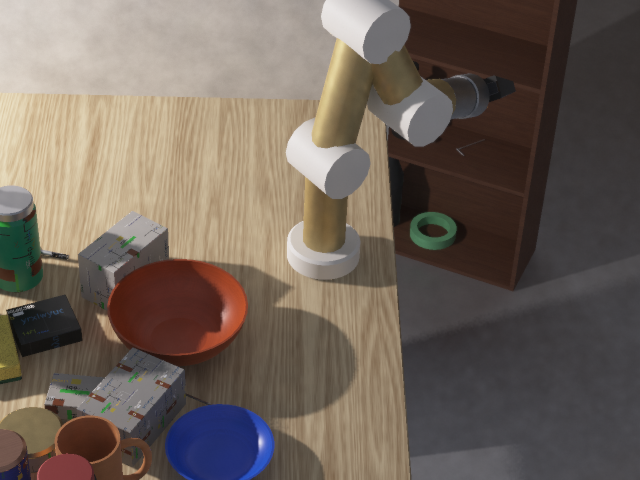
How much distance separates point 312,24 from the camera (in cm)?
242.7

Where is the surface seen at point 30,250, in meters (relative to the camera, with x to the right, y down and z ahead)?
(-0.392, 0.014, 2.112)

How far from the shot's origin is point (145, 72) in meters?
2.48

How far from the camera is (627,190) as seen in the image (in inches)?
149.35

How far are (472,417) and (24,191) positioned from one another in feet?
4.56

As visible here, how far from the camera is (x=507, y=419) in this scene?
3.21 m

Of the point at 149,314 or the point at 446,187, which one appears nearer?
the point at 149,314

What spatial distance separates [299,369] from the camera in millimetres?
2063

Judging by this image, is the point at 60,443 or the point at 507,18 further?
the point at 507,18

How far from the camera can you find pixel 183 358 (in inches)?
78.52

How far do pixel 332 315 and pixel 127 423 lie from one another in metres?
0.37

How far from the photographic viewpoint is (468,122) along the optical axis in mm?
3474

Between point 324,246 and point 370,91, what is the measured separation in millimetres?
237

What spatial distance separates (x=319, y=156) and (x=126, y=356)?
369 mm

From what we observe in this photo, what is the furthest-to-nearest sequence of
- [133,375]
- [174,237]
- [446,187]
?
[446,187]
[174,237]
[133,375]

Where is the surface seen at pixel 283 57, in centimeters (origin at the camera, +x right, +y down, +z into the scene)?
(-5.8, -28.8, 246.7)

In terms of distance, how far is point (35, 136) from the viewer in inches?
95.35
